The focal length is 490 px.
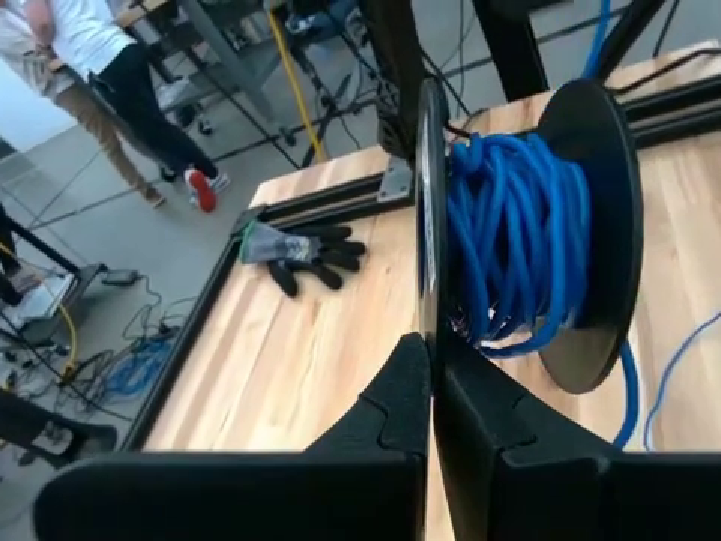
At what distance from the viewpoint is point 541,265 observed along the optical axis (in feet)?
0.346

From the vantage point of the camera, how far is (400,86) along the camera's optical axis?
532 millimetres

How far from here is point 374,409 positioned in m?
0.069

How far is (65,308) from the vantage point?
8.658ft

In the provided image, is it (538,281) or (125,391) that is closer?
(538,281)

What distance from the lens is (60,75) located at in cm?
287.9

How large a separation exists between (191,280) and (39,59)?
1.608 metres

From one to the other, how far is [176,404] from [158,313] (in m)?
1.831

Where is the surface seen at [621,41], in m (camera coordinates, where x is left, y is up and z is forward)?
(-0.256, 0.225, 0.462)

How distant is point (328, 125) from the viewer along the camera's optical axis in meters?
2.782

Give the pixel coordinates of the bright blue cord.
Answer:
(509, 242)

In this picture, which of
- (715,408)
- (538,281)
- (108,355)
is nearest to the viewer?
(538,281)

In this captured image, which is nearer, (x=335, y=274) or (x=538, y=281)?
(x=538, y=281)

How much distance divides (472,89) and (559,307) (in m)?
2.265

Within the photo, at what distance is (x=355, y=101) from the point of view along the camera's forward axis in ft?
8.991

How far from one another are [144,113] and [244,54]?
0.743 metres

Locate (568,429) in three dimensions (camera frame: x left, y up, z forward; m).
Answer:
(-0.027, -0.021, 0.062)

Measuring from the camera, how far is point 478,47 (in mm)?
2428
